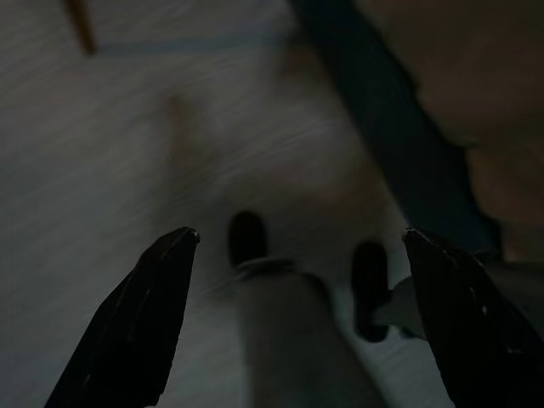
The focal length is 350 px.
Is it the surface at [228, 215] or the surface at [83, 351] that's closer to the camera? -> The surface at [83, 351]
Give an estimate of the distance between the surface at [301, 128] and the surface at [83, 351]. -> 61.3 cm
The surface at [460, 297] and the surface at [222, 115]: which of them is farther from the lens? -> The surface at [222, 115]
